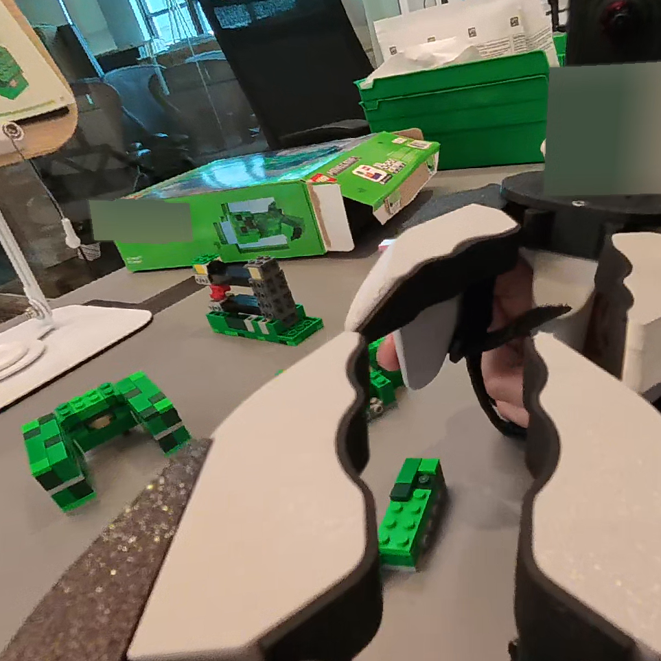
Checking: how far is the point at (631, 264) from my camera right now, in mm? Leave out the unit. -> 152
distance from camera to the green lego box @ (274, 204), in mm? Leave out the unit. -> 578
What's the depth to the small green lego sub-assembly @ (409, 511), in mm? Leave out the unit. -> 218
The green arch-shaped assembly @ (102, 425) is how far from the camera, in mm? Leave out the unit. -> 357
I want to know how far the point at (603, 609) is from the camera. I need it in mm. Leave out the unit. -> 58
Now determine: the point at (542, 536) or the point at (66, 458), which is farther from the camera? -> point at (66, 458)
